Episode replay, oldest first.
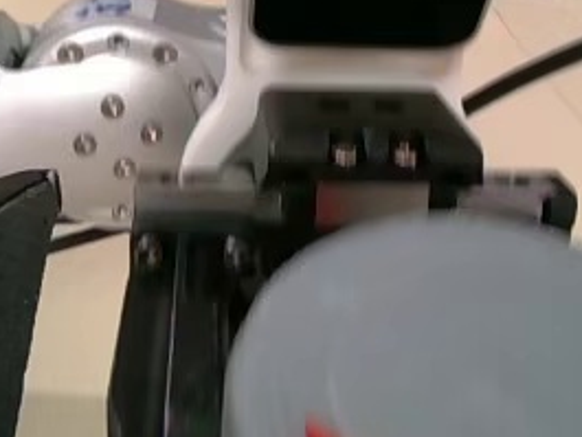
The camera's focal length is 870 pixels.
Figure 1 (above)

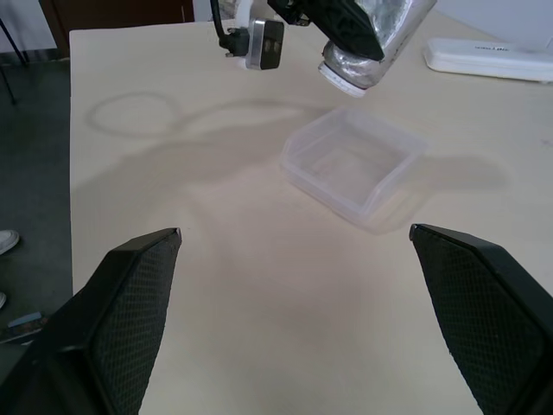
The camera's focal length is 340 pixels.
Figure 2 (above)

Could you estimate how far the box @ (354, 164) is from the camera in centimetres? approximately 38.0 centimeters
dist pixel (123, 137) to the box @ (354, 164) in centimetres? approximately 27.8 centimeters
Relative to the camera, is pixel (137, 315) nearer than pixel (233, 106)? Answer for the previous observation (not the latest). yes
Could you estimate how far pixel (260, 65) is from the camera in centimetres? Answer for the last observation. approximately 29.6 centimeters
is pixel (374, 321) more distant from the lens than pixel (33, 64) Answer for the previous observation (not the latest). no
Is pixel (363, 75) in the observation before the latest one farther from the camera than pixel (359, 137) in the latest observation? no
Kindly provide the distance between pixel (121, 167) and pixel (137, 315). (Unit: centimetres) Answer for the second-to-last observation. approximately 9.8 centimeters
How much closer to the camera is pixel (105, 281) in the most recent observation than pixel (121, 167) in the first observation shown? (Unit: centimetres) 15.3 centimeters
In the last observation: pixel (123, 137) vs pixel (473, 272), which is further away pixel (123, 137)
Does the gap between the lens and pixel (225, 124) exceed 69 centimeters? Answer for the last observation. no
